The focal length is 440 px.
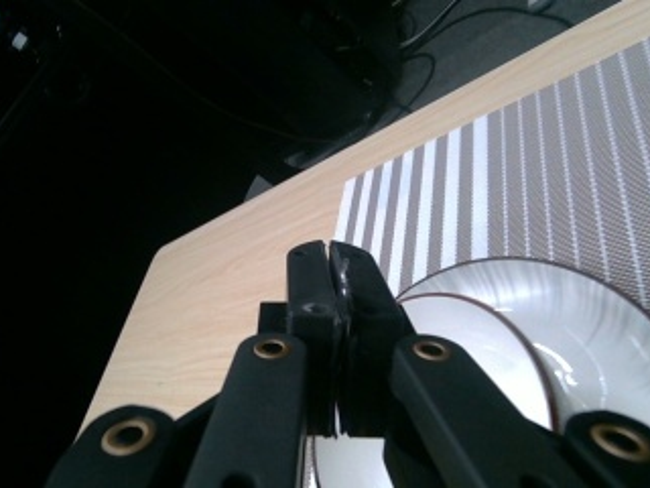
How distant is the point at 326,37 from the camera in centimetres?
169.7

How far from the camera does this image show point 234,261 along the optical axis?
55.4cm

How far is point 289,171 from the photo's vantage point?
176.0 centimetres

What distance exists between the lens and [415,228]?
355mm

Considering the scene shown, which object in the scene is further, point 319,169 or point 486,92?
point 319,169

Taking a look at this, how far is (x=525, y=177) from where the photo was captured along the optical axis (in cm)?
30.6

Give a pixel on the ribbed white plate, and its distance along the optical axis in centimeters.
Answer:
(602, 336), 21.5 centimeters

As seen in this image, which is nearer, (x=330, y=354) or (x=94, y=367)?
(x=330, y=354)

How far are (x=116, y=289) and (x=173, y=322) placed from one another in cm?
84.4

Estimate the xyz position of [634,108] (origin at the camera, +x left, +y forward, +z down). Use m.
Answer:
(-0.181, 0.278, -0.080)

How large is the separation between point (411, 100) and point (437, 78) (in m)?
0.119

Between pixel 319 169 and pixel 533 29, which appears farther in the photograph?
pixel 533 29

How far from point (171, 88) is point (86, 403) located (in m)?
1.035

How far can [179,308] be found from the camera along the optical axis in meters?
0.602

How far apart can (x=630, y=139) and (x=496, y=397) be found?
0.270 m

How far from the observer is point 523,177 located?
308 mm

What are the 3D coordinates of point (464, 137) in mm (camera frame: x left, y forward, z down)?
(-112, 370, -87)

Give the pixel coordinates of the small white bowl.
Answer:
[472,356]

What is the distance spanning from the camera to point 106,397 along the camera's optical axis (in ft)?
2.071
